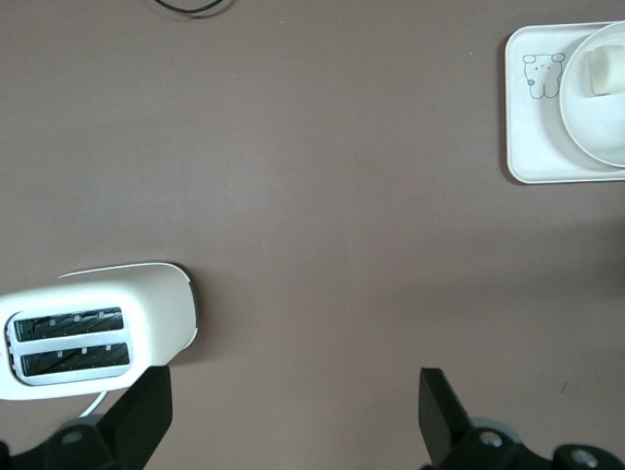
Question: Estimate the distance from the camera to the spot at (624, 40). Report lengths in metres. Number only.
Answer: 0.571

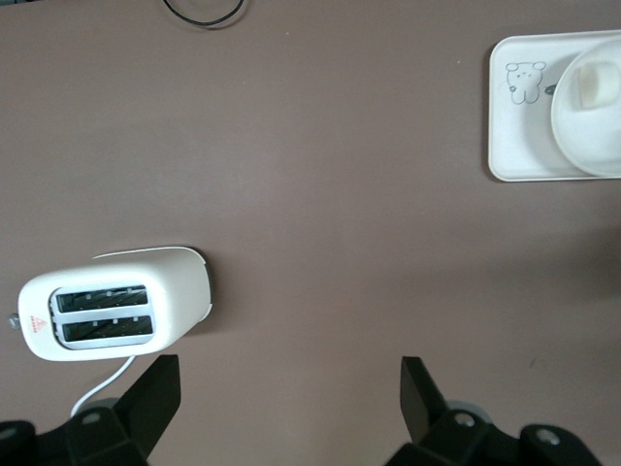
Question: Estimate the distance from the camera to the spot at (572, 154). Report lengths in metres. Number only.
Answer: 0.580

